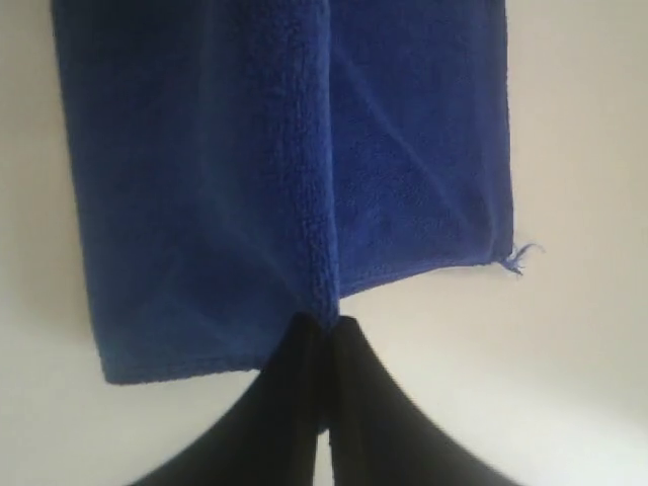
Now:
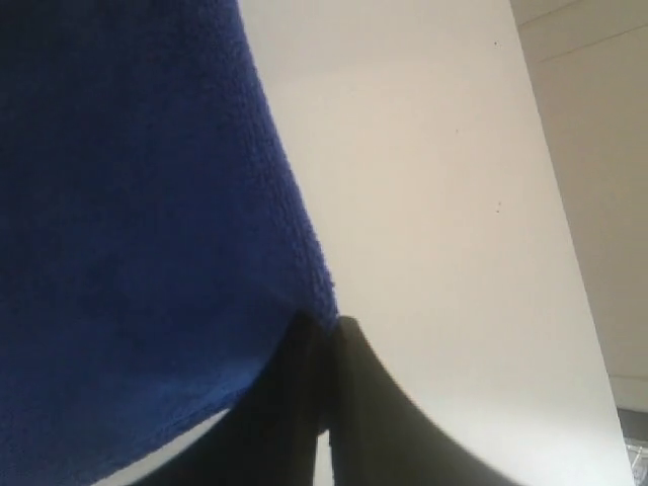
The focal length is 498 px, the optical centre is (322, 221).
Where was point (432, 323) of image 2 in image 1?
[611, 267]
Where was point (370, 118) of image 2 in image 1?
[599, 103]
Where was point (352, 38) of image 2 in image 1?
[599, 40]
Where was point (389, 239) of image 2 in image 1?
[594, 196]
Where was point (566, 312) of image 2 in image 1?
out of view
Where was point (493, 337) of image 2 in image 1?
out of view
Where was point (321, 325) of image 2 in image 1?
on the gripper
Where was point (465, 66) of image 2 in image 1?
out of view
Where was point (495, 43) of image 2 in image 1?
out of view
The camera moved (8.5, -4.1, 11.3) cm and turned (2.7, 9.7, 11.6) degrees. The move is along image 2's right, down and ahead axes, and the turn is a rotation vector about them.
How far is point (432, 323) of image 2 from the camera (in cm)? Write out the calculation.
Same point in image 1: (611, 267)
Lens distortion: small
Corrected for the turn = (611, 267) rotated by (-2.7, -9.7, -11.6) degrees = (514, 240)
Disparity in y = 240 - 323 = -83 px
Pixels from centre = 240 - 221 = 19 px
Depth = (focal length * move down - pixels from centre * move ahead) / disparity = (498 * (-4.1) - 19 * 11.3) / (-83) = (-2041.8 - 214.7) / (-83) = -2256.5 / (-83) = 27.2 cm
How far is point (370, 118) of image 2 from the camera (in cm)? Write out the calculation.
Same point in image 1: (599, 103)
Lens distortion: small
Corrected for the turn = (599, 103) rotated by (-2.7, -9.7, -11.6) degrees = (471, 94)
Disparity in x = 471 - 370 = 101 px
Pixels from centre = 471 - 322 = 149 px
Depth = (focal length * move right - pixels from centre * move ahead) / disparity = (498 * 8.5 - 149 * 11.3) / 101 = (4233 - 1683.7) / 101 = 2549.3 / 101 = 25.2 cm
